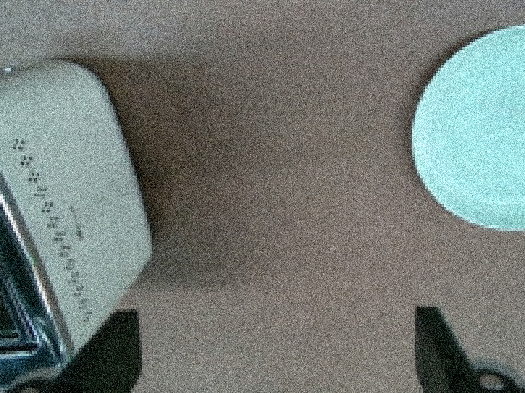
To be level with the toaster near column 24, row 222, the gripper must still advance 16.9 cm.
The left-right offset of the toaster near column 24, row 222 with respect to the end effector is 19.7 cm to the left.
